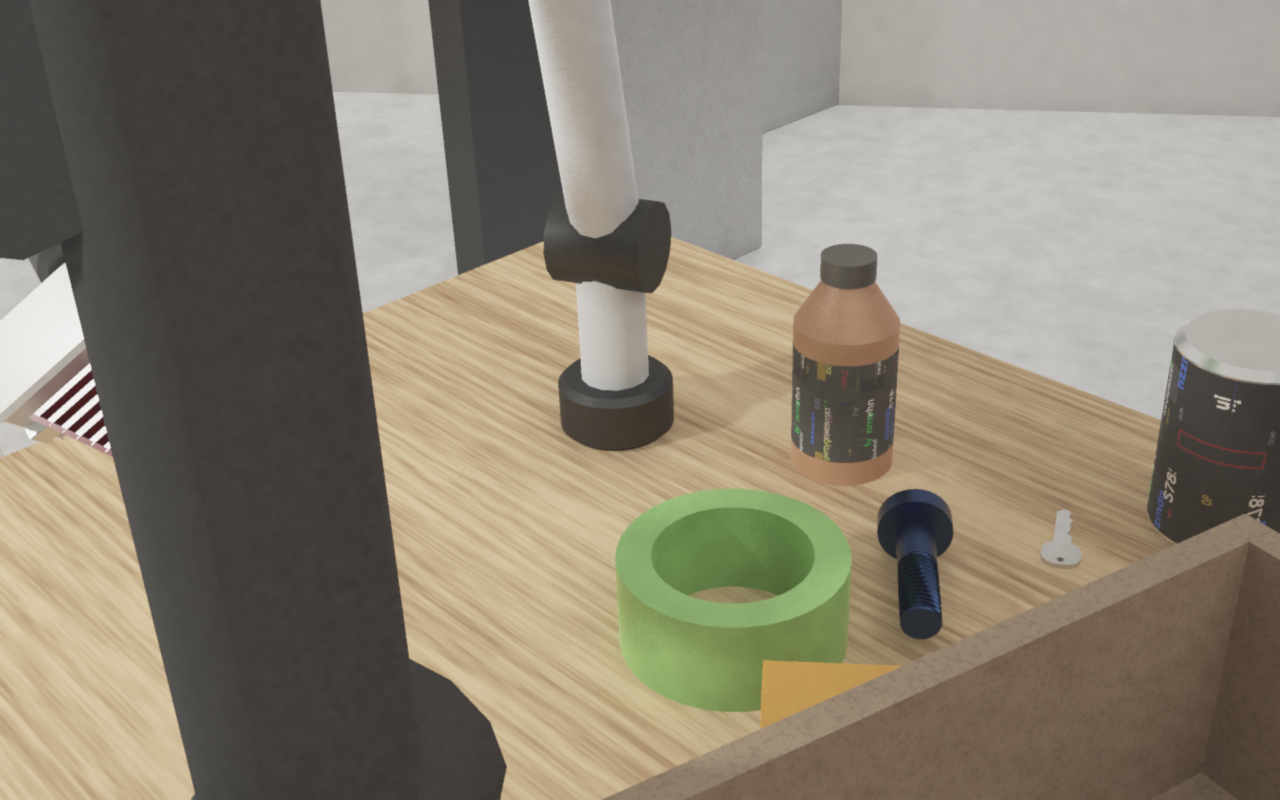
* **distant one of the bottle at (844, 372), the surface at (133, 314):** bottle at (844, 372)
* **camera-to-surface at (1188, 461) distance (cm):** 72
* **camera-to-surface at (1080, 166) distance (cm):** 289
* **the bottle at (844, 372) to the bolt at (916, 550) straight line (cm):** 11
* **estimated 3D distance, the surface at (293, 527) to the surface at (350, 24) (cm):** 326
* **the key at (1061, 545) depth (cm):** 75
* **farther one between the surface at (943, 785) and the surface at (253, 132):** surface at (943, 785)
* **the bolt at (916, 550) depth (cm):** 70
